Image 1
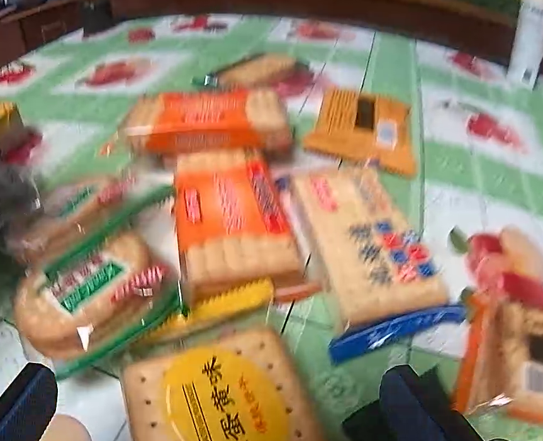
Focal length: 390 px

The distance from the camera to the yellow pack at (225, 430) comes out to 12.0 cm.
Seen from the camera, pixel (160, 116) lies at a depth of 23.6 cm.
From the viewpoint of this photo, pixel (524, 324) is 15.2 cm away.
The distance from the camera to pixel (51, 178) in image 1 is 25.9 cm.
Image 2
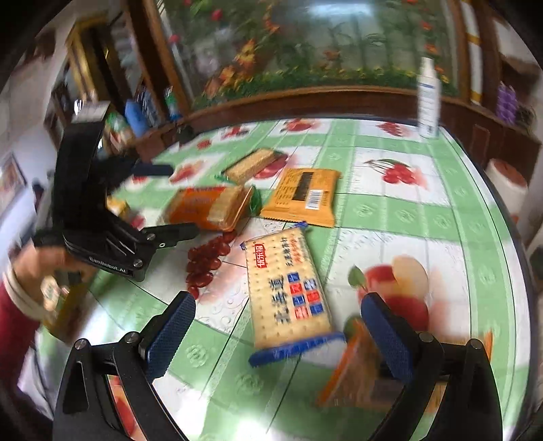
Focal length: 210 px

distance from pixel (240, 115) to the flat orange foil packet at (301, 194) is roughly 117.7 cm
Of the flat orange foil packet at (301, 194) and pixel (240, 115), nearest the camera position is the flat orange foil packet at (301, 194).
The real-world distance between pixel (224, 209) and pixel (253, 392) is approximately 17.2 cm.
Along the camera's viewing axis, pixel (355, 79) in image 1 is 38.5 cm out.
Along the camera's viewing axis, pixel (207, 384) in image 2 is 12.8 cm out.
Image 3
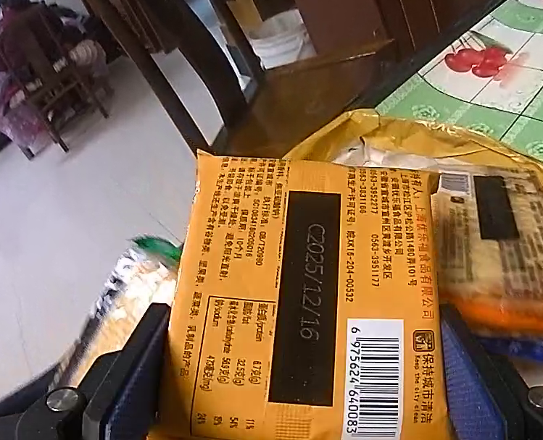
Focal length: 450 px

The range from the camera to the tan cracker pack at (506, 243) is 14.3 cm.
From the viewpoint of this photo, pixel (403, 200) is 12.4 cm away.
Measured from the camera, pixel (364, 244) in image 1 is 18.7 cm away.
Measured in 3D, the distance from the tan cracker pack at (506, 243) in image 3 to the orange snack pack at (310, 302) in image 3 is 8.2 cm.
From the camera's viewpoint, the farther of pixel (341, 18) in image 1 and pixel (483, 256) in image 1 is pixel (341, 18) in image 1.
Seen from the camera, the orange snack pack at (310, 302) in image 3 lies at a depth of 10.9 cm.
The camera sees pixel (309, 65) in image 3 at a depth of 109.5 cm.
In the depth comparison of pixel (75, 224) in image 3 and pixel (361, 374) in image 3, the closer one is pixel (361, 374) in image 3.
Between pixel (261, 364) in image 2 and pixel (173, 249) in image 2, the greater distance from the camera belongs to pixel (173, 249) in image 2.
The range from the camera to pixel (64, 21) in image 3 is 279.9 cm.
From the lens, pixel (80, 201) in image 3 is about 221.6 cm away.
